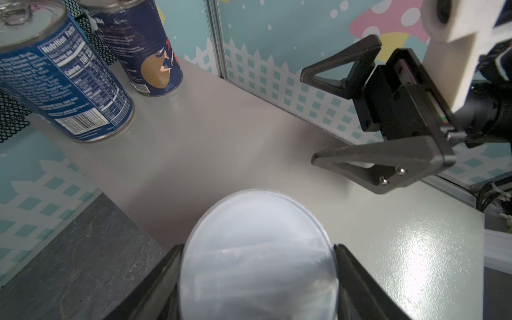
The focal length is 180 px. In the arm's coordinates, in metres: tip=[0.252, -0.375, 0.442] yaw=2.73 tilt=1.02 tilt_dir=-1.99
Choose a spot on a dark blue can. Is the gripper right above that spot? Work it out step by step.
Dark blue can: at (127, 23)
Spot straight below the gripper: (257, 257)
Offset right in the image ≈ -0.136 m
Offset up in the image ≈ 0.201 m
Image right, in the arm's axes = (cos(yaw), sin(yaw)) = (cos(2.73), sin(2.73)) = (-0.916, 0.400)
Image up, in the arm's axes = (-sin(yaw), cos(yaw)) = (-0.400, -0.916)
Move = offset right × image right + offset up × image up = -0.136 × (-0.916, 0.400) + 0.201 × (-0.400, -0.916) = (0.044, -0.239) m
New position = tip + move = (0.252, -0.375) + (0.044, -0.239) = (0.296, -0.614) m
Distance to move = √(0.044² + (-0.239)²) = 0.243 m
Lined up (within 0.02 m)? 0.243 ≥ 0.02, so no
